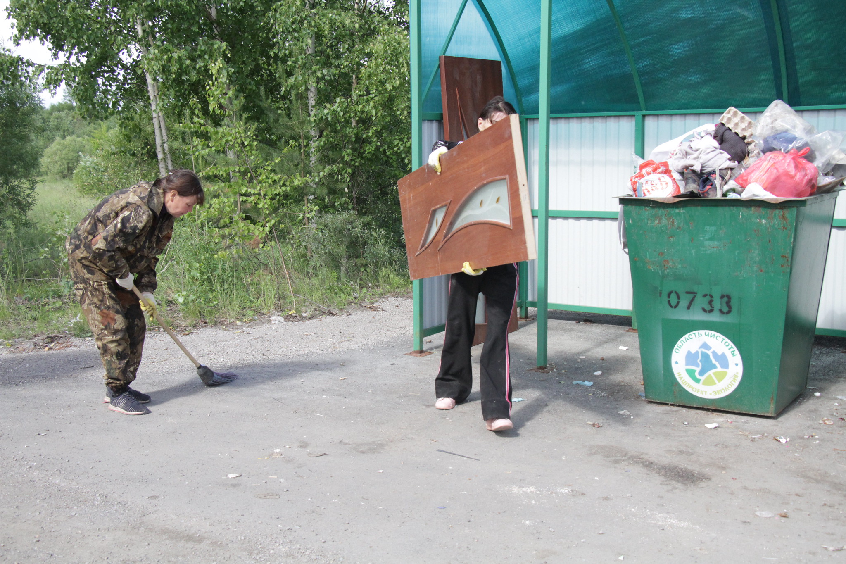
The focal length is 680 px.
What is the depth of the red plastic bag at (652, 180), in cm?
407.0
